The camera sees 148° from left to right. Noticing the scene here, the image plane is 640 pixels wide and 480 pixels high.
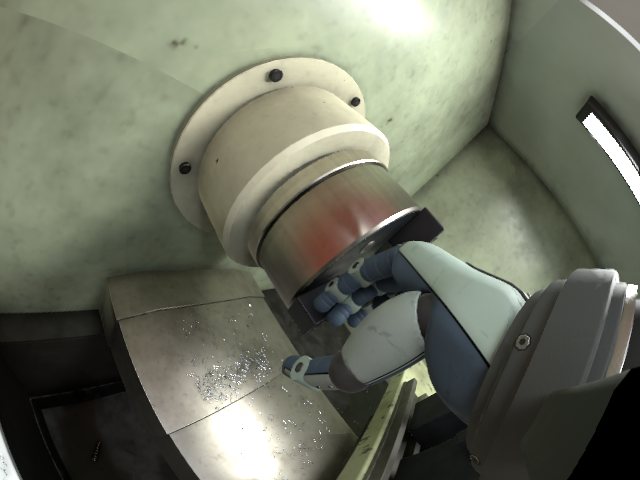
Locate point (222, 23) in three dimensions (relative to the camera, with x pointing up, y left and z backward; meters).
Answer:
(0.150, 0.067, -0.115)

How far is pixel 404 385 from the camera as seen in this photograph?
390 millimetres

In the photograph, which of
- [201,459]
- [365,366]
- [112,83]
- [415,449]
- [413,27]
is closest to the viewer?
[365,366]

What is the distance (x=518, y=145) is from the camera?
1.779 ft

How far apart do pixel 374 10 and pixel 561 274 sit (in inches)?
32.69

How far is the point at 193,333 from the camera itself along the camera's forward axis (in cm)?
27.3

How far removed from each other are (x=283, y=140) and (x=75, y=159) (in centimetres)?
16.8

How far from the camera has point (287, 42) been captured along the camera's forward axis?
156 millimetres

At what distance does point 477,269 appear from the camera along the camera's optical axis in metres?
0.078

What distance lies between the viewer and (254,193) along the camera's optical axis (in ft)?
0.546

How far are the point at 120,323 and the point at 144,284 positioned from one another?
0.207 ft

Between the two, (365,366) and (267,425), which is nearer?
(365,366)

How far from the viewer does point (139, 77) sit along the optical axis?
0.111 meters

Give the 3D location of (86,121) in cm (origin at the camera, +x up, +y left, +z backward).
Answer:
(8.4, 16.5, -10.4)

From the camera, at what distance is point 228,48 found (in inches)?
5.31

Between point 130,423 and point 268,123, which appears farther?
point 130,423

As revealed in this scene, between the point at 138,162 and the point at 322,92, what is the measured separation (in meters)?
0.173

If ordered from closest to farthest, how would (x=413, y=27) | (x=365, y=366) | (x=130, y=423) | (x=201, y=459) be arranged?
(x=365, y=366), (x=201, y=459), (x=413, y=27), (x=130, y=423)

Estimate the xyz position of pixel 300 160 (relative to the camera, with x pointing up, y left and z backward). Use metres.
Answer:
(0.056, 0.014, -0.167)

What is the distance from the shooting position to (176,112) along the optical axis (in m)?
0.153

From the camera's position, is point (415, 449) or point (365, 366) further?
point (415, 449)

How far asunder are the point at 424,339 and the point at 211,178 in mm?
188

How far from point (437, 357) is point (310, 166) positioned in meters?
0.146
